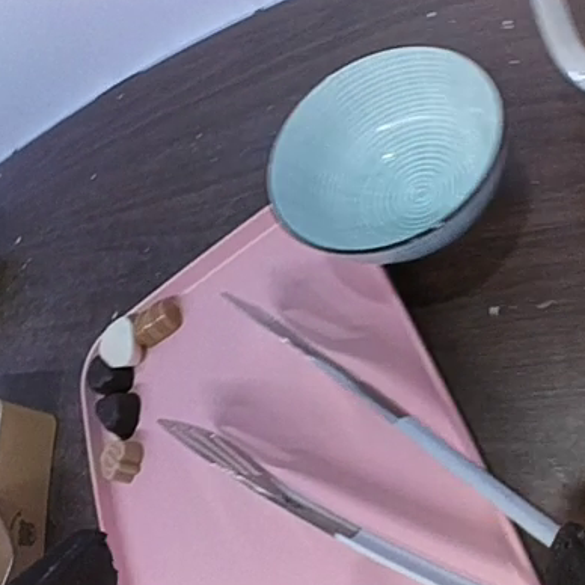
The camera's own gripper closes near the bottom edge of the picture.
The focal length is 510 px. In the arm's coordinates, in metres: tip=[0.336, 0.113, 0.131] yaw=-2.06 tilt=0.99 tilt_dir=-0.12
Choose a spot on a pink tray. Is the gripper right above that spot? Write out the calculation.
Pink tray: pixel (226, 576)
Going straight down, the gripper lands at: (470, 543)
Offset right in the picture ≈ -0.125 m
Offset up in the picture ≈ -0.016 m
Picture right, in the arm's axes = (cos(yaw), sin(yaw)) = (cos(-2.06), sin(-2.06)) = (-0.470, -0.883)
Picture up, in the arm's axes = (-sin(yaw), cos(yaw)) = (0.883, -0.470)
Move = offset right × picture right + offset up × picture up = -0.125 × (-0.470, -0.883) + (-0.016) × (0.883, -0.470) = (0.045, 0.118) m
New position = tip + move = (0.336, 0.113) + (0.045, 0.118) = (0.381, 0.231) m
Distance to move = √(0.045² + 0.118²) = 0.126 m
Lined up (within 0.02 m)? 0.126 ≥ 0.02, so no
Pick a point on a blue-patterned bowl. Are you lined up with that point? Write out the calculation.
Blue-patterned bowl: pixel (388, 162)
Going straight down, the gripper lands at: (470, 543)
Offset right in the picture ≈ -0.014 m
Offset up in the picture ≈ 0.181 m
Picture right, in the arm's axes = (cos(yaw), sin(yaw)) = (cos(-2.06), sin(-2.06)) = (-0.470, -0.883)
Picture up, in the arm's axes = (-sin(yaw), cos(yaw)) = (0.883, -0.470)
Move = offset right × picture right + offset up × picture up = -0.014 × (-0.470, -0.883) + 0.181 × (0.883, -0.470) = (0.166, -0.073) m
New position = tip + move = (0.336, 0.113) + (0.166, -0.073) = (0.502, 0.040) m
Distance to move = √(0.166² + (-0.073)²) = 0.181 m
Lined up (within 0.02 m)? 0.181 ≥ 0.02, so no
